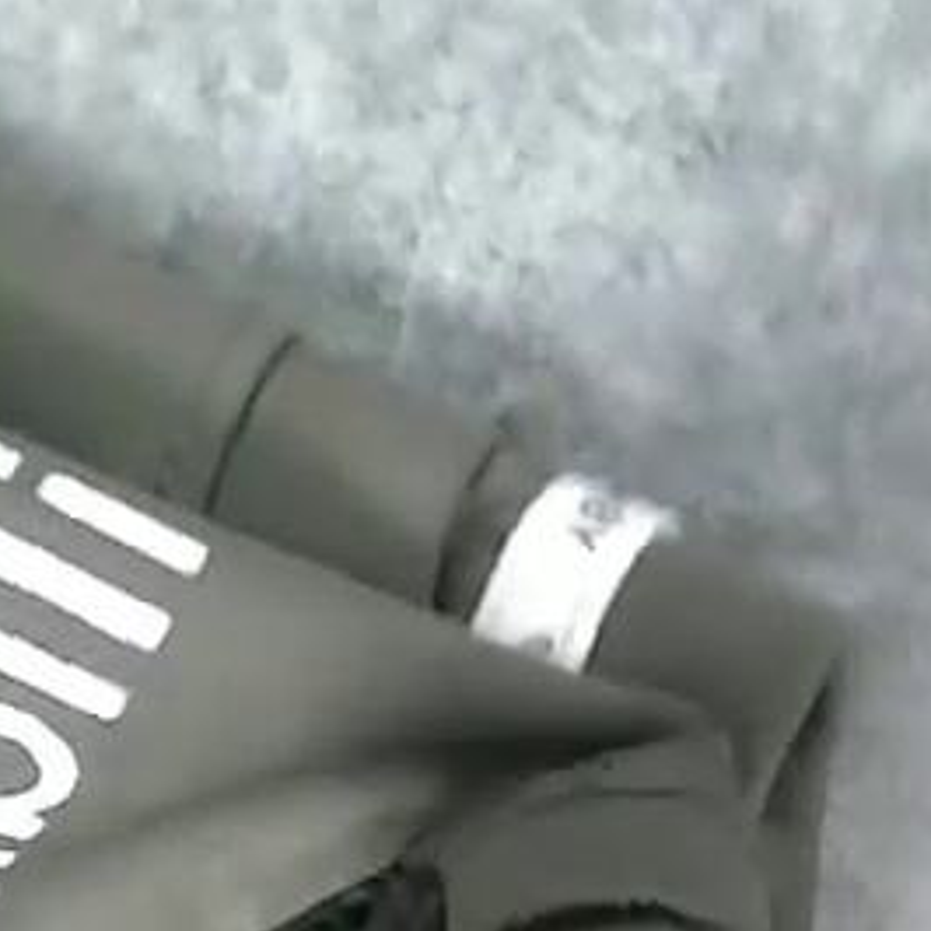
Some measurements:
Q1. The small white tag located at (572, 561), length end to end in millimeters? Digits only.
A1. 15

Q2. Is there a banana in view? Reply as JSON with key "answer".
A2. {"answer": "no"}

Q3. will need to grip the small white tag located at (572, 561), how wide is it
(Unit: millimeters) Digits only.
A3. 10

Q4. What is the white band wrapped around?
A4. A grey cylindrical part

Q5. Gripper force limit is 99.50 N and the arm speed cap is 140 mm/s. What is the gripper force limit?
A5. 99.50 N

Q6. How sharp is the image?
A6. The image is blurry and low in detail.

